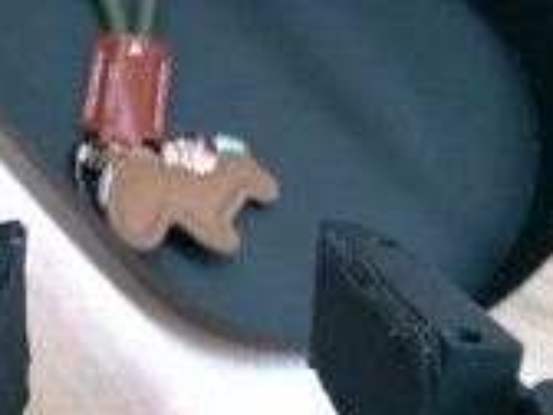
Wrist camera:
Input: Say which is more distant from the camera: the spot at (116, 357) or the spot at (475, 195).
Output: The spot at (475, 195)
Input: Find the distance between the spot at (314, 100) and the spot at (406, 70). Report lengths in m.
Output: 0.033 m
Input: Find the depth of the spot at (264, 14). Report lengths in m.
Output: 0.247 m
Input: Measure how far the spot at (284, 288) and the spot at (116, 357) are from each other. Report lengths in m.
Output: 0.055 m
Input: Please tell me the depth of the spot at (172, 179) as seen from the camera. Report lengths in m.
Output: 0.213 m
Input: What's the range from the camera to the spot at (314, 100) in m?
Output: 0.243 m
